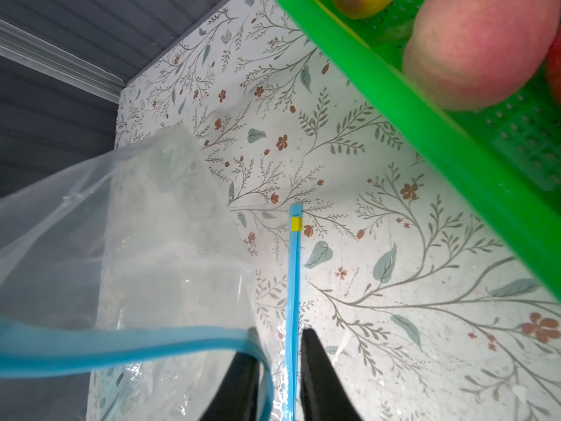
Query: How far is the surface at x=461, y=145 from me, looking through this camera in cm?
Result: about 9.4 centimetres
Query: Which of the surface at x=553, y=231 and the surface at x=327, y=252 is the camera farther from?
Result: the surface at x=327, y=252
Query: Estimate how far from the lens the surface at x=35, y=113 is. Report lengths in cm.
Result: about 51.1 centimetres
